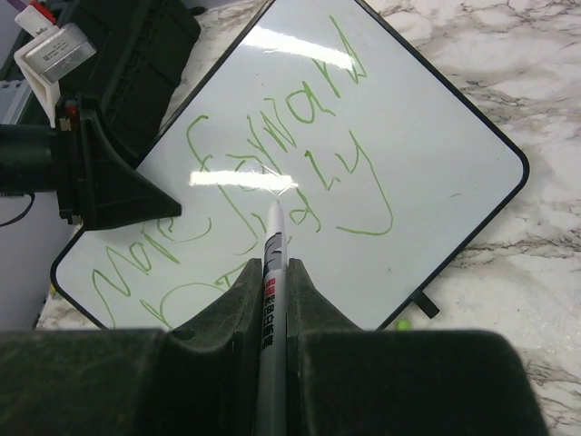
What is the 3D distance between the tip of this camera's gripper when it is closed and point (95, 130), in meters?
0.222

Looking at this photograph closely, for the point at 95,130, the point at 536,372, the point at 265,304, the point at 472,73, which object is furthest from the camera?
the point at 472,73

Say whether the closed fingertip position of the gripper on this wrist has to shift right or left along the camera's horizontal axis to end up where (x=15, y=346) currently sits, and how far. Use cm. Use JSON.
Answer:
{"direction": "left", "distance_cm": 2.0}

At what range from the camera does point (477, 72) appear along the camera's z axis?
1.384ft

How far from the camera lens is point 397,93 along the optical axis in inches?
14.23

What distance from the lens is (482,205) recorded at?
1.151ft

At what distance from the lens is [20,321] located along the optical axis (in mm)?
703

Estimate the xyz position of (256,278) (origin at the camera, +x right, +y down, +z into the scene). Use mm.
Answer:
(-12, 19, 116)

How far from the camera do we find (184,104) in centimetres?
38.4

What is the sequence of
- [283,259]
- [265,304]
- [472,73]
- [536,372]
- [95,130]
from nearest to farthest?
1. [265,304]
2. [283,259]
3. [95,130]
4. [536,372]
5. [472,73]

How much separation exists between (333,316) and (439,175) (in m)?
0.312

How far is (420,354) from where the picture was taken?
3.4cm

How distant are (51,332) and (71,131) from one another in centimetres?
29.9

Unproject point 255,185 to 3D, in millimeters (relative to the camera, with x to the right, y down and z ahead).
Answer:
(-40, -36, 377)

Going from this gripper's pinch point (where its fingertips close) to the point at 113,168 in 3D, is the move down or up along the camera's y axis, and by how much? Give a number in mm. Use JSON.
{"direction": "up", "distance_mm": 64}

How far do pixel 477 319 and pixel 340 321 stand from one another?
32.0cm

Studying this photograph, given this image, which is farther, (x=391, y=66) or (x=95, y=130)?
(x=391, y=66)

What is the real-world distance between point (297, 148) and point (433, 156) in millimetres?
138

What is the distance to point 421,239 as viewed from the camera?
359 mm

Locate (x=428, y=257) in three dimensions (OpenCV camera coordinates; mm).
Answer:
(136, 38, 357)

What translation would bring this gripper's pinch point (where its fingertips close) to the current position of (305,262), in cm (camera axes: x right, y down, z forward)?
(1.9, 2.5, 22.4)

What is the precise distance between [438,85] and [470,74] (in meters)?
0.104

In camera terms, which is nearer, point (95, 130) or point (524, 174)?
point (95, 130)

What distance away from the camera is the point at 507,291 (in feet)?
1.123

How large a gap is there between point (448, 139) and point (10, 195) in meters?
0.403

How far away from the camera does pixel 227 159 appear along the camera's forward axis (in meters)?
0.380
